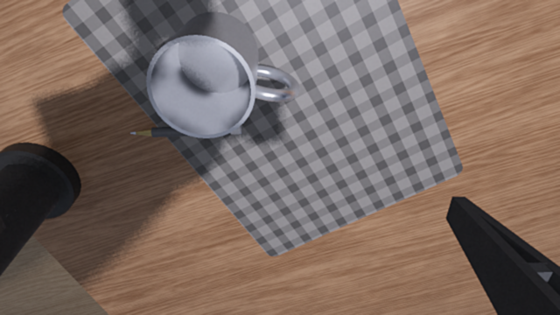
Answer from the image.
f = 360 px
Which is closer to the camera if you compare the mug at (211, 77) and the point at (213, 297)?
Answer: The mug at (211, 77) is closer to the camera.
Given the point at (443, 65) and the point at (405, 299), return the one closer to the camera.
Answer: The nearer one is the point at (443, 65).
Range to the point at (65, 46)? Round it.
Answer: About 13 inches.
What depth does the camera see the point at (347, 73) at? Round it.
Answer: 14 inches from the camera.
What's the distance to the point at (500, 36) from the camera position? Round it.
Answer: It's 13 inches away.
